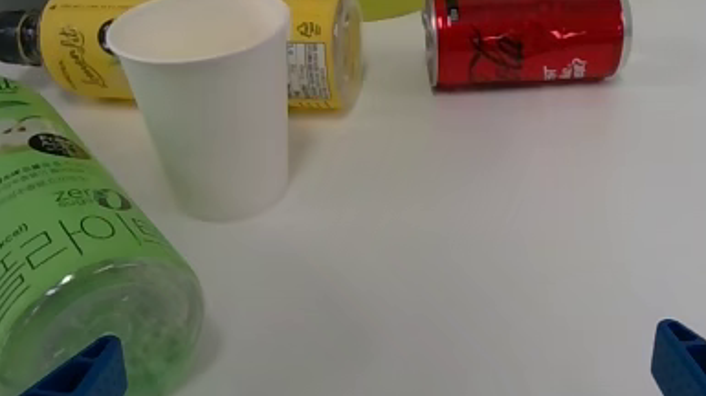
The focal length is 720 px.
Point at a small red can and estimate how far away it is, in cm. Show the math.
Position in the image: (527, 35)
Edges: (425, 43), (630, 29)
Apparent size = sqrt((630 - 425)**2 + (43 - 29)**2) = 205 px
Real size ~ 10.7 cm
Distance = focal length * real size / apparent size = 720 * 10.7 / 205 = 37.6 cm
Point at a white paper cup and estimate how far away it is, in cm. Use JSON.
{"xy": [209, 99], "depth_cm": 26.7}
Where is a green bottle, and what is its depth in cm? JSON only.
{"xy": [35, 235], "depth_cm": 20.5}
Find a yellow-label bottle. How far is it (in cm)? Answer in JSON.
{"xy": [79, 39], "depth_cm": 36.8}
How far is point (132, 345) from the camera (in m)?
0.216
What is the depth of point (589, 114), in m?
0.373
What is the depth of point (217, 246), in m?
0.297
